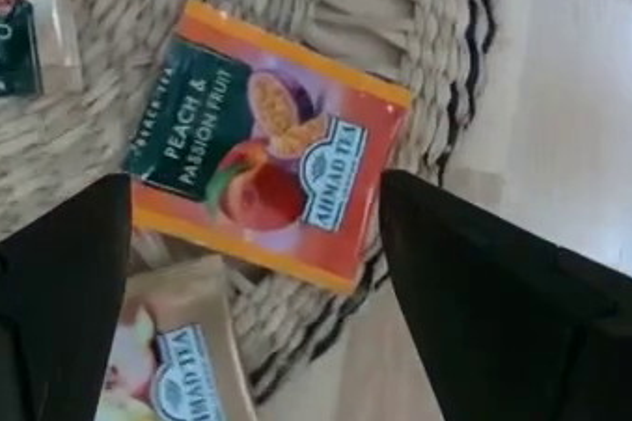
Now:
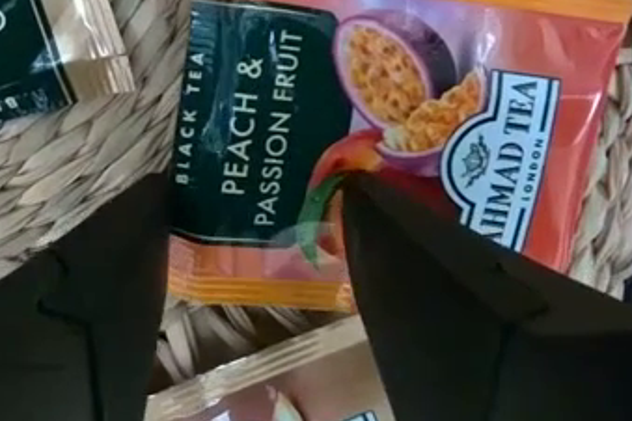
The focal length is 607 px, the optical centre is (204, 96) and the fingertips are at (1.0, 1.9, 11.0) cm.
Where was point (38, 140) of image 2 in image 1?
[11, 114]
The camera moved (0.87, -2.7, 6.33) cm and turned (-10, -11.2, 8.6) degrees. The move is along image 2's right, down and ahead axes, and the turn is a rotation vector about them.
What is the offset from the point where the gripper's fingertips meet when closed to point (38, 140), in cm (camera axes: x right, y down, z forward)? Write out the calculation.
Match in image 1: (11, 114)
Lens distortion: small
Corrected for the turn = (11, 114) rotated by (10, 11.2, -8.6) degrees = (131, 28)
Shift in y = 28 - 140 = -112 px
Pixels from centre = 28 - 96 = -68 px
Depth = (focal length · move down - pixels from centre · move ahead) / shift = (607 · (-2.7) - (-68) · 6.33) / (-112) = (-1638.9 - (-430.44)) / (-112) = -1208.46 / (-112) = 10.8 cm
Right of the camera = (x - centre x) · depth / focal length = (38 - 204) · 10.8 / 607 = -3.0 cm
Down from the camera = (y - centre y) · depth / focal length = (140 - 96) · 10.8 / 607 = 0.8 cm
From the fingertips = (right, down, depth) - fingertips = (-3.0, 0.8, 10.8) - (1.0, 1.9, 11.0) = (-4.0, -1.1, -0.2) cm
Between the fingers? maybe
